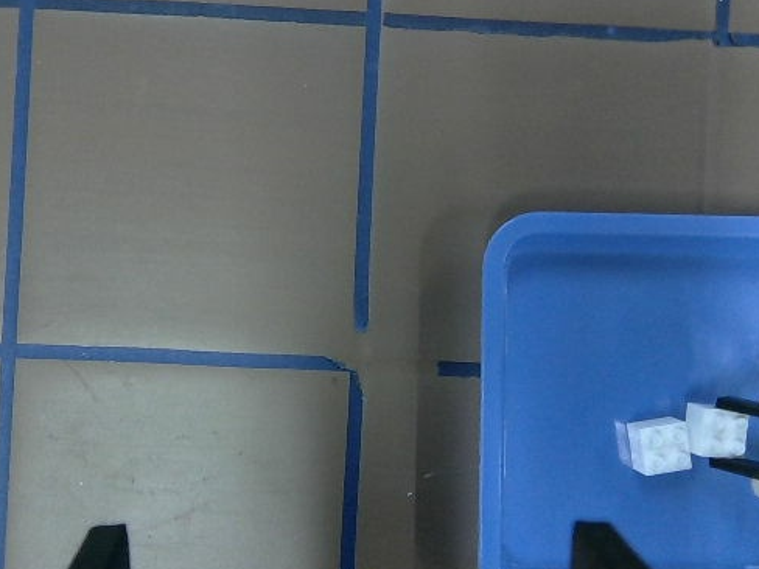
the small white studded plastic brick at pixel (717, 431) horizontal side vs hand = right
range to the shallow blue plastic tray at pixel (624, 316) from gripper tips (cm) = 40.5
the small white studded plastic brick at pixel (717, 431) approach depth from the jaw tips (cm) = 31.5
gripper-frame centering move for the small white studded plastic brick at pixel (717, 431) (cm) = right: 26.5 and down: 8.5
